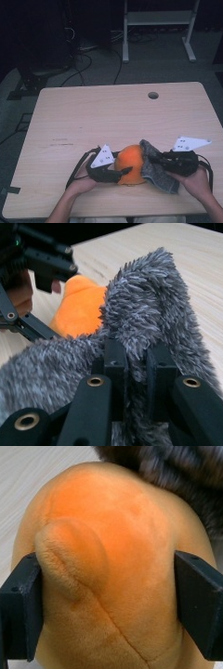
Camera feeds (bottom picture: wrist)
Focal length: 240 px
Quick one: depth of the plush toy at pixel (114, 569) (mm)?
78 mm.

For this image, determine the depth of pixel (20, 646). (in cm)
6.9 cm.

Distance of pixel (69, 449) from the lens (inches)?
15.7 in.

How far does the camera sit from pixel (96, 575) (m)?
0.074 m.

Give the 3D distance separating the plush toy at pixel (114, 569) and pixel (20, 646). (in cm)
3.7 cm.

